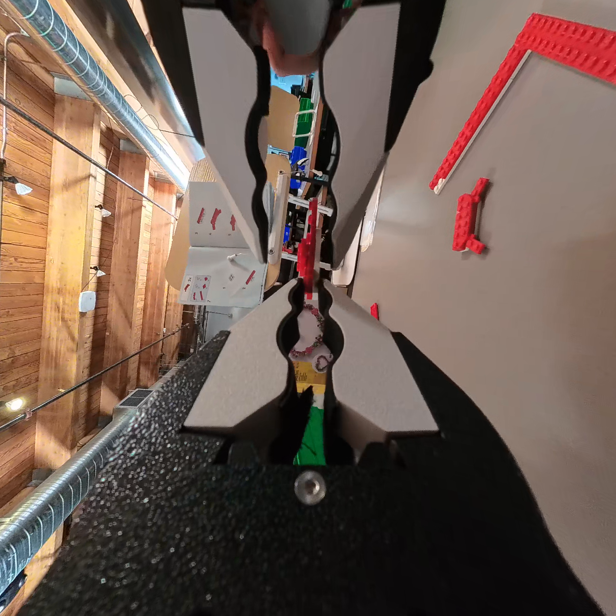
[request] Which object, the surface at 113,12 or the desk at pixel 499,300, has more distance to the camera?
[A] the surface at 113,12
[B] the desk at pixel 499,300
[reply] [A]
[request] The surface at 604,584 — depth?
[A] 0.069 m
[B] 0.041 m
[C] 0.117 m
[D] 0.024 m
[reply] [C]
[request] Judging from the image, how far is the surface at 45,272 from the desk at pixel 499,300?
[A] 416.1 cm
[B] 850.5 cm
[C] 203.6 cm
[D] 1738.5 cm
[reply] [A]
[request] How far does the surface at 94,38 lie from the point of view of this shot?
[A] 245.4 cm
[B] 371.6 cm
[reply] [A]
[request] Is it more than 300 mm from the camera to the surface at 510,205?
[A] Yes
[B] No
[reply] [B]
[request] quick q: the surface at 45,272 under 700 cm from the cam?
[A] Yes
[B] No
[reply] [A]
